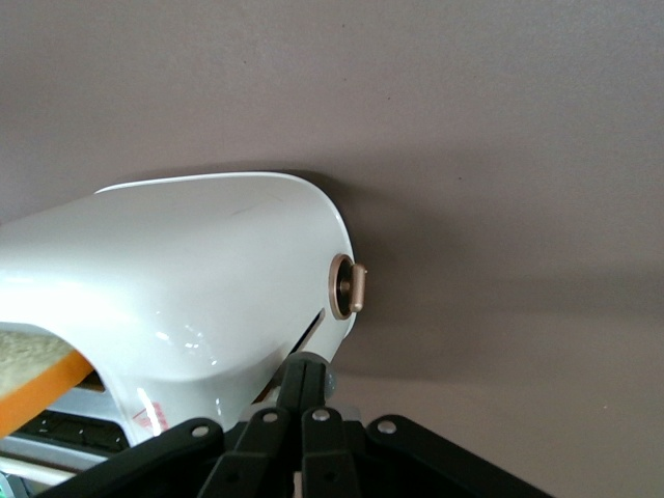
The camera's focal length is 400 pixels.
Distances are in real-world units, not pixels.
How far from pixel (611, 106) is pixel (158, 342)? 23.2 cm
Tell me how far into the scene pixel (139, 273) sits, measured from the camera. 14.3 cm
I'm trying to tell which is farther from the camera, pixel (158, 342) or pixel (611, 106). pixel (611, 106)
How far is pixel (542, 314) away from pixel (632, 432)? 10.2 cm
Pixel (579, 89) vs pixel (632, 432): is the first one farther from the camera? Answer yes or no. no
